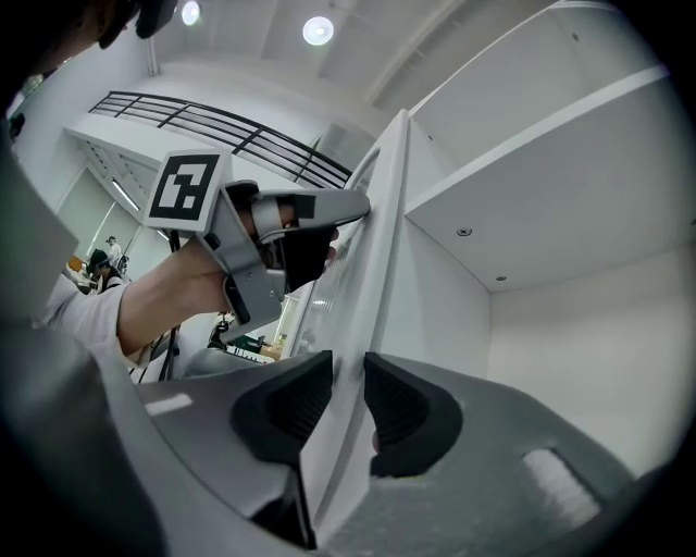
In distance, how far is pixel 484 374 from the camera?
0.18 m

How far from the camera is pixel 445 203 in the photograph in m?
0.12

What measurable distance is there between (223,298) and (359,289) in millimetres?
114

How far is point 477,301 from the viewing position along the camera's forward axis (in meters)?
0.20

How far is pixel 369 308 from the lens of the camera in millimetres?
118

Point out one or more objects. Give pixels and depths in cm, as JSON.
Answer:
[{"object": "cabinet door", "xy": [375, 239], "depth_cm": 13.4}]

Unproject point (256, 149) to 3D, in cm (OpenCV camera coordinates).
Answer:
(-120.6, -163.8, 166.6)

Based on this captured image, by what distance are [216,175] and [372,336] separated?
156 mm

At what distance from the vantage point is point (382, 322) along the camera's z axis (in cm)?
11.3

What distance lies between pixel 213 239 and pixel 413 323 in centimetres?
16.1

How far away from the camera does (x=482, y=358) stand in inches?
7.30

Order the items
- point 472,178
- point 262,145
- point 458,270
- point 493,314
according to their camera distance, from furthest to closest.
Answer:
point 262,145 → point 493,314 → point 458,270 → point 472,178

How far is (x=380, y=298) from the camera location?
0.12 metres

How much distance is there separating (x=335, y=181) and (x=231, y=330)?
244.7 centimetres

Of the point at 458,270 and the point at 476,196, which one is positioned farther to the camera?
the point at 458,270

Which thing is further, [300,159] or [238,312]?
[300,159]

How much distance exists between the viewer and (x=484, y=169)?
8.3cm

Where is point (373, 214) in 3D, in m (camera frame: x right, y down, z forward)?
(0.023, -0.057, 0.149)
